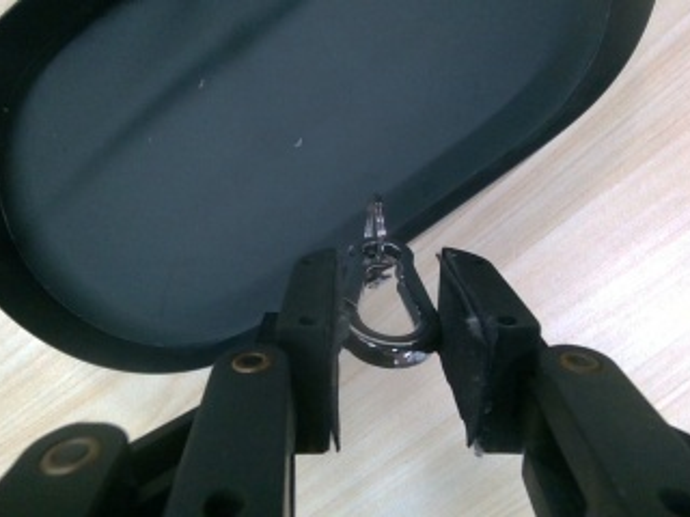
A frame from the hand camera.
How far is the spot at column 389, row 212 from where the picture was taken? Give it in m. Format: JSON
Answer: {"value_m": 0.211}
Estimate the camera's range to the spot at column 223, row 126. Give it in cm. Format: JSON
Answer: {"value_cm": 20.3}
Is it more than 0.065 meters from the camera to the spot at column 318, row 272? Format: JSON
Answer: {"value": true}
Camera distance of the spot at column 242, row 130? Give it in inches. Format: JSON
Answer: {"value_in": 8.0}
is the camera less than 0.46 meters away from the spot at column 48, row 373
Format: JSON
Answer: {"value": true}
